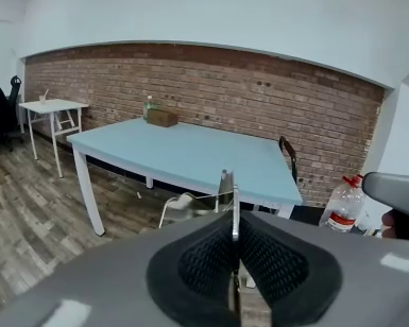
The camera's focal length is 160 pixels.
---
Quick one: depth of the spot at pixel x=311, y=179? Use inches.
~49 inches
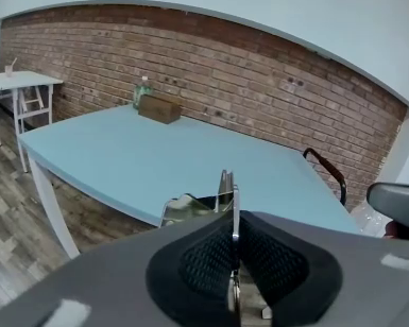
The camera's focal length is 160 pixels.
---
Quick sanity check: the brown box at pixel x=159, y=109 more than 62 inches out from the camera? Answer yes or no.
No
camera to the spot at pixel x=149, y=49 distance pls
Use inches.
~36 inches
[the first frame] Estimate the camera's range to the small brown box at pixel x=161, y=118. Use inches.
~46 inches
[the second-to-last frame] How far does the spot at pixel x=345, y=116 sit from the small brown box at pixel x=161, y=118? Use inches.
~59 inches
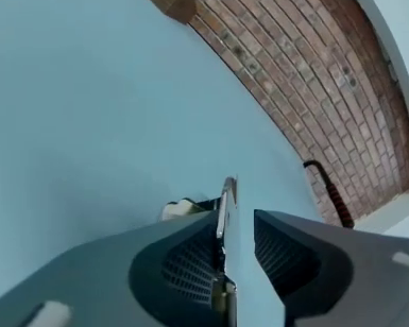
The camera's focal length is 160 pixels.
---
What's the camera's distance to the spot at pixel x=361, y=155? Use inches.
~26 inches
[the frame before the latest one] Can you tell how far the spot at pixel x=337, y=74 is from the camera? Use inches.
~28 inches
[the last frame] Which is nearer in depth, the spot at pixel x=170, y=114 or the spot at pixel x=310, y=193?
The spot at pixel x=170, y=114
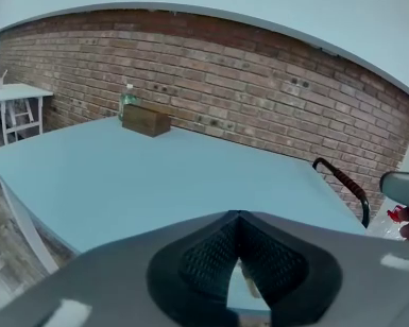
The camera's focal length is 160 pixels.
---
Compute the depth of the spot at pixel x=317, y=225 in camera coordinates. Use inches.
~15 inches
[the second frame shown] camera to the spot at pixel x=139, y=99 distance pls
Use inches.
~32 inches
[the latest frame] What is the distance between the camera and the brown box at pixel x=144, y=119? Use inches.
~28 inches
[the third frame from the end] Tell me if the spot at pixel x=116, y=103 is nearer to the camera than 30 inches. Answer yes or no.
No
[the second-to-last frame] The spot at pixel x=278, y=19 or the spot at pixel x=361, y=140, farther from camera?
The spot at pixel x=361, y=140
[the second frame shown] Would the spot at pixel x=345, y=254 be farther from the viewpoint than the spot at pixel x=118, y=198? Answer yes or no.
No
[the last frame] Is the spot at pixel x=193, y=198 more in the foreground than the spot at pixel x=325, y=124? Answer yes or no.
Yes
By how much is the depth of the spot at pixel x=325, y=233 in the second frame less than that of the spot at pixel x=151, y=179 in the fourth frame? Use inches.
16 inches
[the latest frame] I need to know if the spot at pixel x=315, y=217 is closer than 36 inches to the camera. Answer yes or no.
Yes
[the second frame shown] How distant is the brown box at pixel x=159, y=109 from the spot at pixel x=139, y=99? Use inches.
~5 inches
